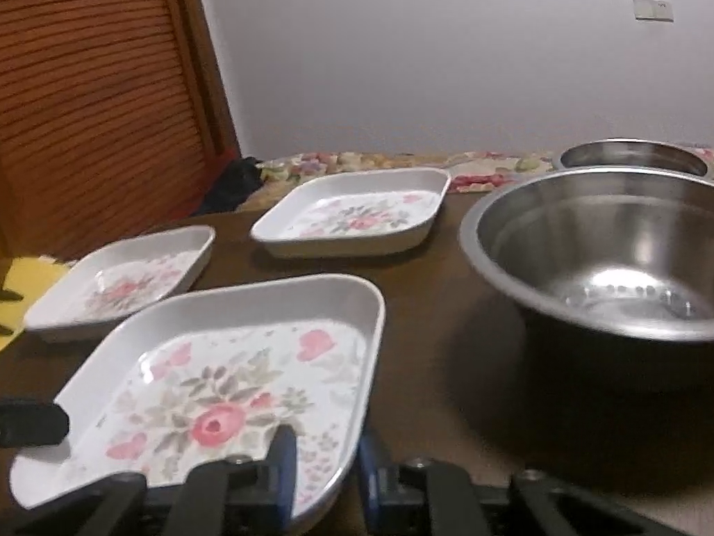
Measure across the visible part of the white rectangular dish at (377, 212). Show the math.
Physical size ≈ 13.7 cm
Edge pixels: (256, 222), (439, 208)
Apparent size = √((439 - 256)² + (222 - 208)²) = 184 px
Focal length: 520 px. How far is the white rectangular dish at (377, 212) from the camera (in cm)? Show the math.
Depth = focal length · physical size / apparent size = 520 · 13.7 / 184 = 38.7 cm
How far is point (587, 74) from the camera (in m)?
1.628
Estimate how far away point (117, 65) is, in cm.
98.5
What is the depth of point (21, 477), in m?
0.155
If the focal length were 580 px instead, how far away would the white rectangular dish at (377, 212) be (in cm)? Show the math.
Depth = focal length · physical size / apparent size = 580 · 13.7 / 184 = 43.2 cm
